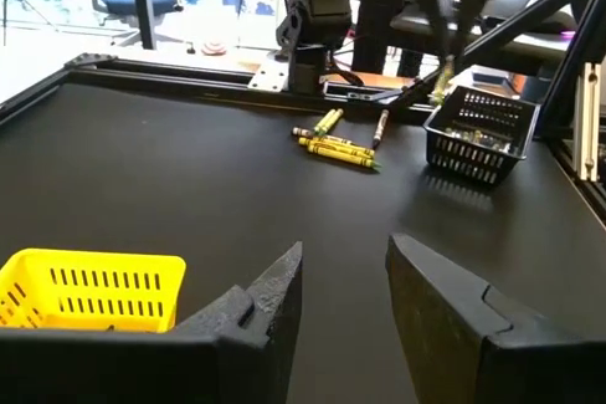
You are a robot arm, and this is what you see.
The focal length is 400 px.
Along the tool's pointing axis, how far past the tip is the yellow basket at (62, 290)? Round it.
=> 5 in
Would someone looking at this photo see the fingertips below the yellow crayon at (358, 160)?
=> yes
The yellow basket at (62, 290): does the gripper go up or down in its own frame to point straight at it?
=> down
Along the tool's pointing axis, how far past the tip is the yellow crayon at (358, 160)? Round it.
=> 14 in
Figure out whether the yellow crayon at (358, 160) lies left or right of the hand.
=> right
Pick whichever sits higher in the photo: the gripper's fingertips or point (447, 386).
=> the gripper's fingertips
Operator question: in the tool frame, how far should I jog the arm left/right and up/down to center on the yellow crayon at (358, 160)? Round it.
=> right 2 in / down 3 in
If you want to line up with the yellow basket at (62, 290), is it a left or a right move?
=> left
